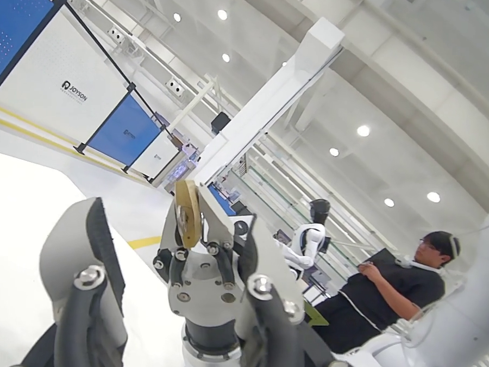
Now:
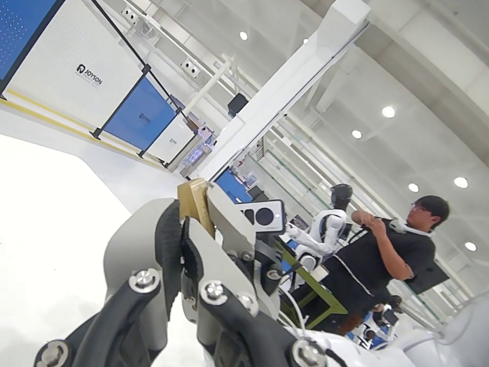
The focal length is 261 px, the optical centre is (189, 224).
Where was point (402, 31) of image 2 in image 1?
[374, 56]
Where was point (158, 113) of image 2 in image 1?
[143, 130]
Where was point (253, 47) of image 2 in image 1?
[235, 68]
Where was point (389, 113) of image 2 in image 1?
[364, 132]
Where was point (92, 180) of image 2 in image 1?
[73, 193]
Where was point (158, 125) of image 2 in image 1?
[142, 141]
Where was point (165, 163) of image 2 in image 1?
[150, 179]
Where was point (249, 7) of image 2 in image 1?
[231, 31]
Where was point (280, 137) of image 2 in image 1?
[261, 154]
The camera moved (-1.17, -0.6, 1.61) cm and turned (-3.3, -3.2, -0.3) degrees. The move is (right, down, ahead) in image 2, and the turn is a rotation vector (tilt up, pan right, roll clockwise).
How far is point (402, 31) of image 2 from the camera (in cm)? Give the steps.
In image 1: (374, 56)
Lens distortion: too large to triangulate
Estimated depth ≈ 302.8 cm
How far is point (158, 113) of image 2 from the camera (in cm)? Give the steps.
In image 1: (143, 130)
Lens distortion: small
Without the rotation = (143, 130) rotated by (3.3, 3.2, 0.3) degrees = (158, 113)
Shift in x = 158 - 158 = 0 px, too small to triangulate
Estimated depth ≈ 418.6 cm
